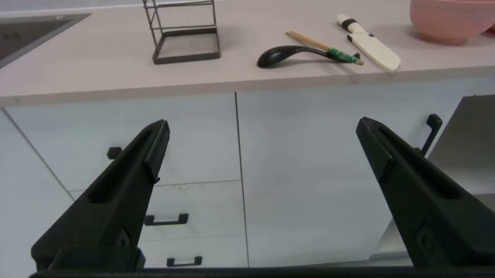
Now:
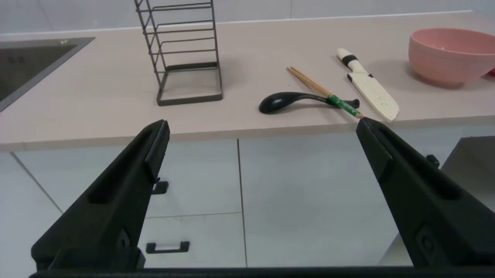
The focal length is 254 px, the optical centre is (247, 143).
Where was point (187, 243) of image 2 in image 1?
[186, 215]
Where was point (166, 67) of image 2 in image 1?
[163, 33]
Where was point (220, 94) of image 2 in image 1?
[217, 53]
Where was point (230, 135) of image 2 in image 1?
[226, 88]
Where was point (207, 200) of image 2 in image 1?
[205, 165]
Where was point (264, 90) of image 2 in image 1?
[262, 49]
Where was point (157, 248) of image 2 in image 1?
[155, 220]
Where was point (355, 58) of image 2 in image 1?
[354, 21]
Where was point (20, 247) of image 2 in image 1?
[18, 219]
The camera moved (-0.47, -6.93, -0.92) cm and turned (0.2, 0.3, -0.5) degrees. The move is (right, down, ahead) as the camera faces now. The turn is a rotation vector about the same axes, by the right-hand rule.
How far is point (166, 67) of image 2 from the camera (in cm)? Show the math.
In image 1: (163, 33)
Lens distortion: small
Corrected for the turn = (163, 33) rotated by (-0.2, -0.3, 0.5) degrees = (163, 33)
Disparity in y = 33 - 67 = -34 px
Pixels from centre = 33 - 143 = -110 px
Depth = (focal length × move down - pixels from centre × move ahead) / disparity = (254 × (-6.93) - (-110) × (-0.92)) / (-34) = (-1760.22 - 101.2) / (-34) = -1861.42 / (-34) = 54.7 cm
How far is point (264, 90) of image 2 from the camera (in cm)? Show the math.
In image 1: (262, 49)
Lens distortion: small
Corrected for the turn = (262, 49) rotated by (-0.2, -0.3, 0.5) degrees = (261, 50)
Disparity in y = 50 - 90 = -40 px
Pixels from centre = 50 - 143 = -93 px
Depth = (focal length × move down - pixels from centre × move ahead) / disparity = (254 × (-6.93) - (-93) × (-0.92)) / (-40) = (-1760.22 - 85.56) / (-40) = -1845.78 / (-40) = 46.1 cm
